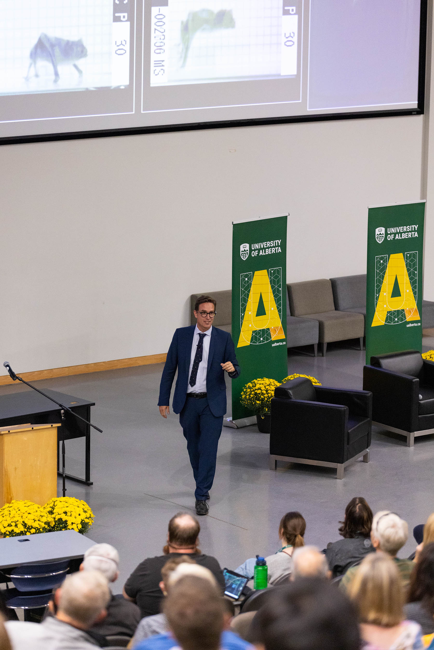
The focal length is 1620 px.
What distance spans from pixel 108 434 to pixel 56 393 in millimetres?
2318

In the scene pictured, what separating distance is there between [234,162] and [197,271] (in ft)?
5.20

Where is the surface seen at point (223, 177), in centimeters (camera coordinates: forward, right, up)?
(2208, 9, 202)

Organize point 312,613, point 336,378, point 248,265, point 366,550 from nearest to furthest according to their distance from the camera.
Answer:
point 312,613
point 366,550
point 248,265
point 336,378

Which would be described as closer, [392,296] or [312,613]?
[312,613]

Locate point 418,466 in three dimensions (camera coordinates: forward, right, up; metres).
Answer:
(14.57, 1.82, -1.28)

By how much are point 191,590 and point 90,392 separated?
14618mm

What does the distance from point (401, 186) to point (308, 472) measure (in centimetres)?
1156

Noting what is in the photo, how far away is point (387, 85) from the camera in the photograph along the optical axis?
24.1 meters

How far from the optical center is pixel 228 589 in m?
8.02

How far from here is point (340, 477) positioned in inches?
550

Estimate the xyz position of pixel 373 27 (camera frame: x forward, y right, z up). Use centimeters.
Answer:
(2366, 229, 436)

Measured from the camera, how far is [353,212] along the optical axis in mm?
24519

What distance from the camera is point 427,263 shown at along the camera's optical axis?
85.7 ft

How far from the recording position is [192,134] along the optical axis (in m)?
21.4

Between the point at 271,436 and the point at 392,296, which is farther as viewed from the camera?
the point at 392,296

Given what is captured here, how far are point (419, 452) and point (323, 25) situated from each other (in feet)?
30.0

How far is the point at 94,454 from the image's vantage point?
15.1 m

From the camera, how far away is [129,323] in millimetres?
21325

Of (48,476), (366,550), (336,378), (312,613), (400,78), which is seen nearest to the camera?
(312,613)

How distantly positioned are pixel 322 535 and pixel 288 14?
11735mm

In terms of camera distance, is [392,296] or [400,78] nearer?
[392,296]

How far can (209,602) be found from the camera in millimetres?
4388
